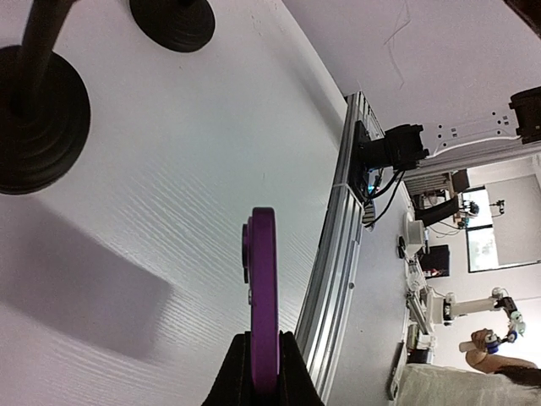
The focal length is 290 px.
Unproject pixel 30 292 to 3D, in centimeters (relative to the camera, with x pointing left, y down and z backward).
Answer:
(15.8, 6.4, -14.4)

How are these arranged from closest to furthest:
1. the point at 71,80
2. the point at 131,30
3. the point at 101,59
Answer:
the point at 71,80 → the point at 101,59 → the point at 131,30

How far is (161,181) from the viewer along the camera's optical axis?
24.4 cm

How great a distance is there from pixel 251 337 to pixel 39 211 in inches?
7.03

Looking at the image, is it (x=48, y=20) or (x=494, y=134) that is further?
(x=494, y=134)

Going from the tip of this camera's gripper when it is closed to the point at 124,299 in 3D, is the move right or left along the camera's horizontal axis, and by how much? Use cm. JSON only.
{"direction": "left", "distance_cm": 10.8}

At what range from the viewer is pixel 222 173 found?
0.304m

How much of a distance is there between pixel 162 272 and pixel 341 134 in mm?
468

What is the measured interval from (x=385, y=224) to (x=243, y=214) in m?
0.501

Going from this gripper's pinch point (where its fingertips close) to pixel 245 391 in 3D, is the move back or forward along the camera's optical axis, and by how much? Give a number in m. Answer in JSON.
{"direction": "back", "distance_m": 0.028}

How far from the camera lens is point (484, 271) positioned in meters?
4.309

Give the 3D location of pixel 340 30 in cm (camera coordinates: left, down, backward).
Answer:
(-17.0, -36.8, -54.5)

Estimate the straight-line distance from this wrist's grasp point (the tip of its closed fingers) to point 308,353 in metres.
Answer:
0.311

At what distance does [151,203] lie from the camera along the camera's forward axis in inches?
9.22

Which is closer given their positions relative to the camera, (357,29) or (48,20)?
(48,20)

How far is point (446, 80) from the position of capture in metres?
0.557

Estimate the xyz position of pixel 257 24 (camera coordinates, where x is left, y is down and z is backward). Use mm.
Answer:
(8, -279, -409)

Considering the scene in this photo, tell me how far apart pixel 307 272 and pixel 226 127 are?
0.226 metres

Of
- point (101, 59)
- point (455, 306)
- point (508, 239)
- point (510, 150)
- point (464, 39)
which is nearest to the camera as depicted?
point (101, 59)

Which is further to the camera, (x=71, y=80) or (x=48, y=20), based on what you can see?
(x=71, y=80)

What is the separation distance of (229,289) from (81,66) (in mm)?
254

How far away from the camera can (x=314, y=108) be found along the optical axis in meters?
0.502

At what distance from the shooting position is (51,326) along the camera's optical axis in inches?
5.91

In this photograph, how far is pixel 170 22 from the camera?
0.258 meters

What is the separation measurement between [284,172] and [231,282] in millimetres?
172

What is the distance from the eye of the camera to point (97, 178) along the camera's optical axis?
19.9 cm

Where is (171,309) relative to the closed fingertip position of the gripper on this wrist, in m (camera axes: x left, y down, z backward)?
(0.079, 0.044, -0.135)
